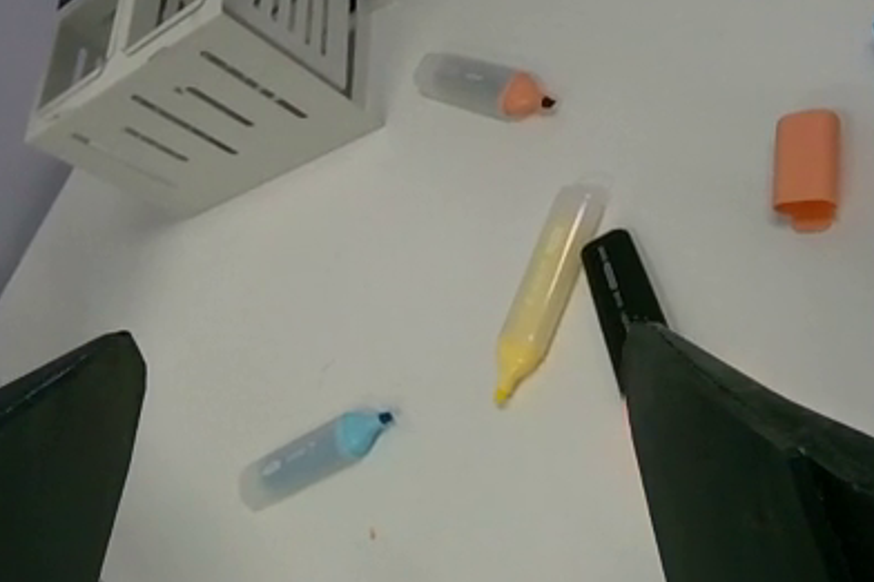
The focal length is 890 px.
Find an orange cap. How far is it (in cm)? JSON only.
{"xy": [808, 166], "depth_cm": 32.6}
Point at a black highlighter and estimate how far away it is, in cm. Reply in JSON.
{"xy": [620, 293], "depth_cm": 36.2}
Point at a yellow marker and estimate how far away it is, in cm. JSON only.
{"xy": [549, 288], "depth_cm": 39.0}
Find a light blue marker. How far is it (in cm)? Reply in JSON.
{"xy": [319, 456], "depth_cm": 43.9}
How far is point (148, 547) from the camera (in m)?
0.52
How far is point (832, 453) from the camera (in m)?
0.09
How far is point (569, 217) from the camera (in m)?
0.40
